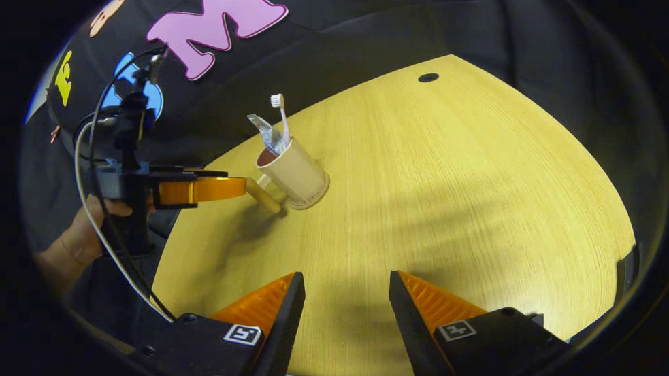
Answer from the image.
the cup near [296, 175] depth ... 315 mm
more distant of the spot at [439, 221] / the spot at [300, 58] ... the spot at [300, 58]
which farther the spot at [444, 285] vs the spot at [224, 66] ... the spot at [224, 66]
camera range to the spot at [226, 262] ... 354 mm
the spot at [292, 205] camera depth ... 355 mm
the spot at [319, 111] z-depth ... 568 mm
